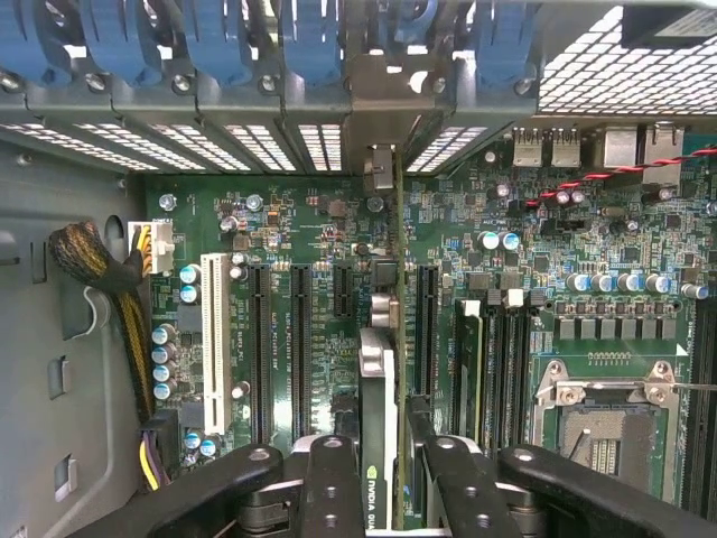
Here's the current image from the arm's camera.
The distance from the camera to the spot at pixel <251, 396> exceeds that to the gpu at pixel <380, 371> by 7.6 cm.
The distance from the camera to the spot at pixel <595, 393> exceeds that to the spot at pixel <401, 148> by 7.1 cm.
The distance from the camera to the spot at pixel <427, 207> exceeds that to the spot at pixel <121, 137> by 8.2 cm.
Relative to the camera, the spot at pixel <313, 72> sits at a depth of 9.7 cm.
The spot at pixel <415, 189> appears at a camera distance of 21.5 cm.
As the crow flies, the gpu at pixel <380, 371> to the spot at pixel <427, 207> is 10.1 cm.
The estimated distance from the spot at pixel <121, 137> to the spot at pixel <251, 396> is 13.5 cm.
